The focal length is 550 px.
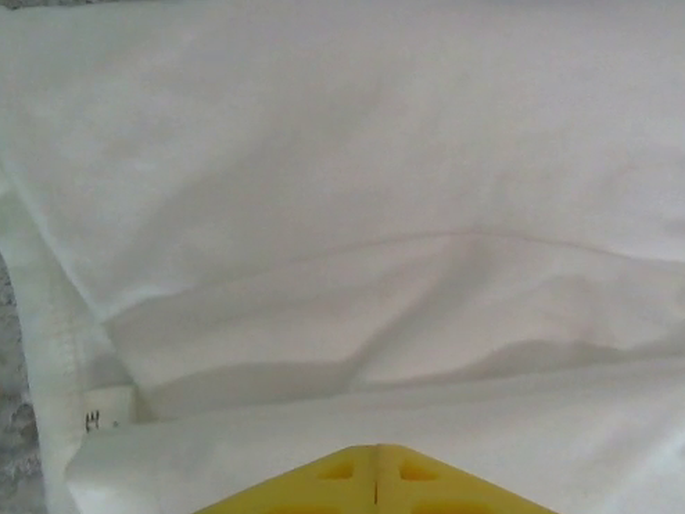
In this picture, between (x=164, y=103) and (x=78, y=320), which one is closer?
(x=164, y=103)

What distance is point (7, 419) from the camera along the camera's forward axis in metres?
0.168

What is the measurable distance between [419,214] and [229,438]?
0.255 ft

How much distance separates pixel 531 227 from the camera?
139 mm

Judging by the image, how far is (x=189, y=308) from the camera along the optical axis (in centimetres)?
15.1

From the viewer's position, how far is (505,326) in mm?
146

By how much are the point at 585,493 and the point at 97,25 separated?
16.8 centimetres

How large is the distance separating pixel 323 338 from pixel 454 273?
0.042 m

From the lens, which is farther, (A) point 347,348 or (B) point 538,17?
(A) point 347,348

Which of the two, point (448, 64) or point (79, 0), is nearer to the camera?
point (448, 64)

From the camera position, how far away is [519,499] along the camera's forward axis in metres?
0.069

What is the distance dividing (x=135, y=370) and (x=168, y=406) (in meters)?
0.015

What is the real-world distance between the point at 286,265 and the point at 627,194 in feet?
0.295

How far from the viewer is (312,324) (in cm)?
15.6

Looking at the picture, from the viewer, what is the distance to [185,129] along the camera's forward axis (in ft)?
0.432

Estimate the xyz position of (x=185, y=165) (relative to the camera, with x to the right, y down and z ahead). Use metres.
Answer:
(-0.038, -0.022, 0.134)

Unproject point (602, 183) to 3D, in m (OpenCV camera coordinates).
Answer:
(0.066, -0.019, 0.136)

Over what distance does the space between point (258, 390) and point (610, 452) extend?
9.9 cm

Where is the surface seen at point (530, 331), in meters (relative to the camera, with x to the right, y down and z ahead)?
(0.051, 0.021, 0.146)

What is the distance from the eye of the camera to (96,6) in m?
0.135

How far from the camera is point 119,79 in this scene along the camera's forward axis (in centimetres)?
12.9
